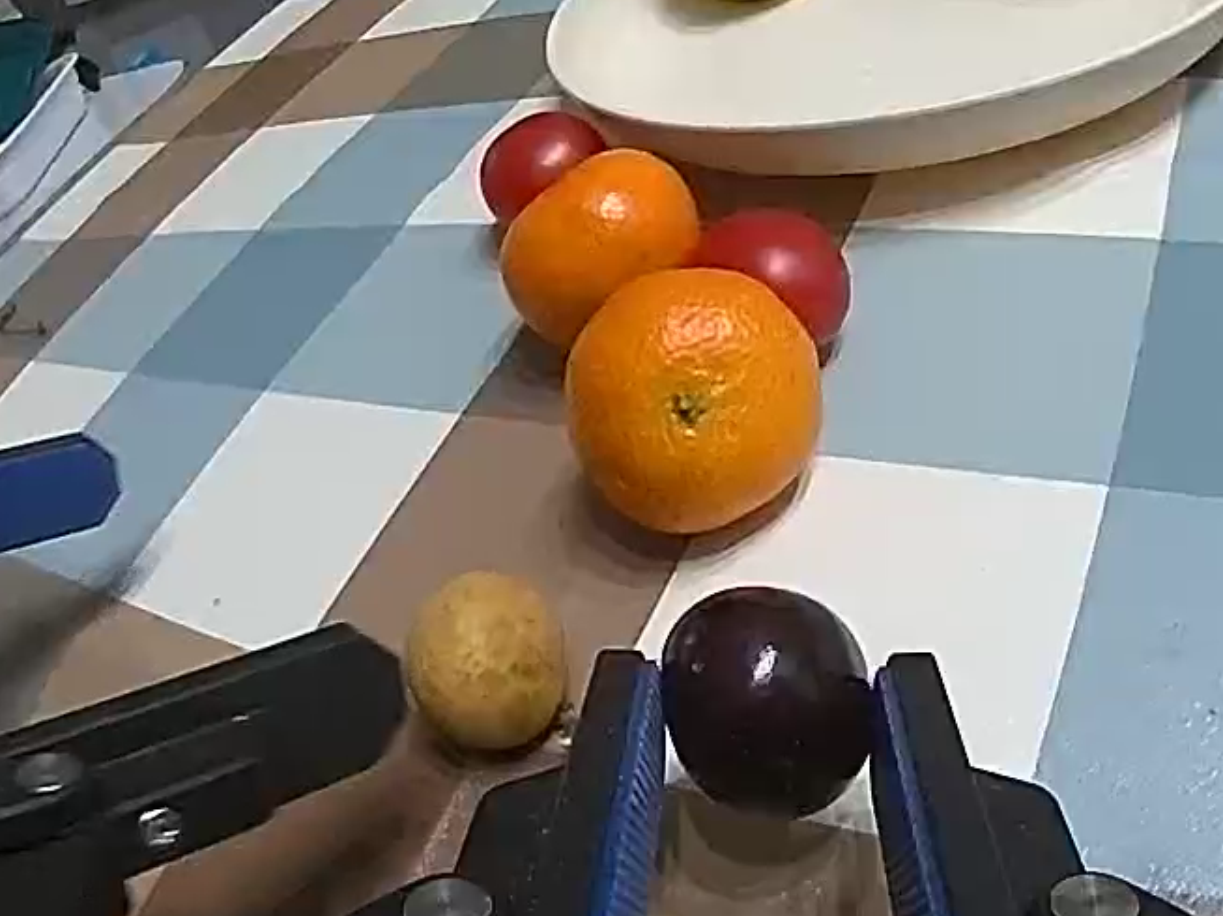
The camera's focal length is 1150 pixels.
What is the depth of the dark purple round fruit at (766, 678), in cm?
12.3
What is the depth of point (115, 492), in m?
0.204
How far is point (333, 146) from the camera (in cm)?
36.1
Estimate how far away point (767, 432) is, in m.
0.173
